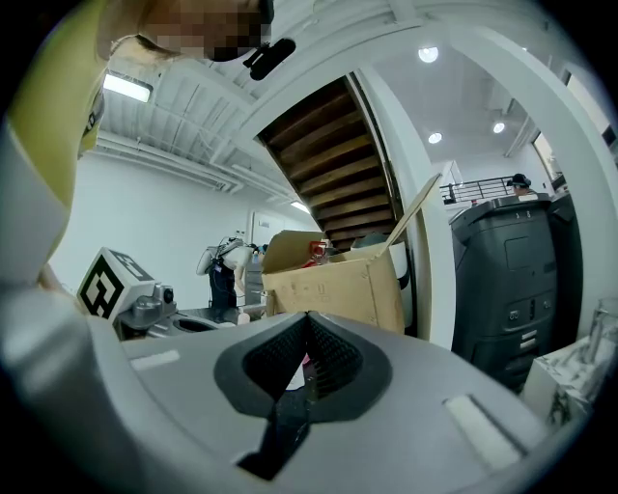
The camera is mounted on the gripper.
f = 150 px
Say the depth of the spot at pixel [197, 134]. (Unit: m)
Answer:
1.441 meters
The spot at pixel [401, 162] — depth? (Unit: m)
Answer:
0.767 meters
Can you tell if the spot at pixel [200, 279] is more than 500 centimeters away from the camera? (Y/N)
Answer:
N
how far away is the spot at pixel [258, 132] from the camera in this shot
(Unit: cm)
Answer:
139.9 centimeters
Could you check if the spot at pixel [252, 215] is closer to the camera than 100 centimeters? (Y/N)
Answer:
N
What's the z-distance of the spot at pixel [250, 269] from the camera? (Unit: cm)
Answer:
116.2 centimeters
